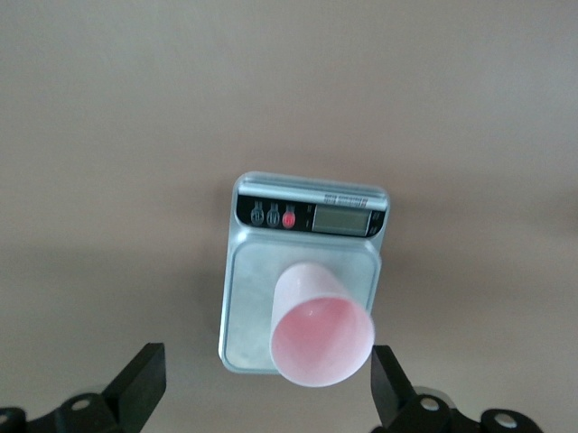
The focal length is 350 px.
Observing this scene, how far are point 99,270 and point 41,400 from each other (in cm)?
16.9

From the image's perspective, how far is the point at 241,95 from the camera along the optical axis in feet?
1.01

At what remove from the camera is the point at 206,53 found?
0.962 feet

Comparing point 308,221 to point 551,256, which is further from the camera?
point 551,256

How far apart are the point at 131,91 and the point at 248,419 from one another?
0.38m

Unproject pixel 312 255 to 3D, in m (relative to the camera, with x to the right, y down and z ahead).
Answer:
(0.020, 0.033, 0.327)

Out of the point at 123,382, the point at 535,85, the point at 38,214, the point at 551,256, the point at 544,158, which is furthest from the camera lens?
the point at 551,256

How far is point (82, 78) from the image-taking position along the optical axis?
0.941ft

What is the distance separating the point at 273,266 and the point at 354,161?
126 millimetres

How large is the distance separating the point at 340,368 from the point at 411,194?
0.615ft

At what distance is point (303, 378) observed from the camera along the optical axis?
25.1 cm

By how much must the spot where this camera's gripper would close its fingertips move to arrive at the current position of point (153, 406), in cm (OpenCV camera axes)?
(-4.4, 1.1, -2.9)

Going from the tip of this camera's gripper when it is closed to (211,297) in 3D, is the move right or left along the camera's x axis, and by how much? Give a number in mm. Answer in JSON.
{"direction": "left", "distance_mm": 72}

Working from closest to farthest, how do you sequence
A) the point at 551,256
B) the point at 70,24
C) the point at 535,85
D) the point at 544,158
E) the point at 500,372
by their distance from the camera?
1. the point at 70,24
2. the point at 535,85
3. the point at 544,158
4. the point at 551,256
5. the point at 500,372

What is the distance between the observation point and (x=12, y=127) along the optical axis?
0.29 meters

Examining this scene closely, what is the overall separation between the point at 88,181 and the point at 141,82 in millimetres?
100

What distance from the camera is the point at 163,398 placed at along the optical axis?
39.1cm

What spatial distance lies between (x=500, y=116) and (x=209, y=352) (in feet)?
1.27

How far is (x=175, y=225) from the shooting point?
13.15 inches

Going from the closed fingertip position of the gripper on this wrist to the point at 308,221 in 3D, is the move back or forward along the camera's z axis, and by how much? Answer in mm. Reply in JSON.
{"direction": "forward", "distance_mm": 163}

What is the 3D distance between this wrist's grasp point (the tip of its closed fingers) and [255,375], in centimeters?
26.1

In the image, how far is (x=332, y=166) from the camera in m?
0.34

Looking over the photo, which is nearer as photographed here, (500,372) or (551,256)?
(551,256)

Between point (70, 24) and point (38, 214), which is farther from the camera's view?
point (38, 214)

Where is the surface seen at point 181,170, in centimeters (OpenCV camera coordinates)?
(-10.0, -4.6, 31.9)

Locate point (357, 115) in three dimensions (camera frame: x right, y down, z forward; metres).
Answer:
(0.061, -0.097, 0.324)

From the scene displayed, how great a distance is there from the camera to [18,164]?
300 mm
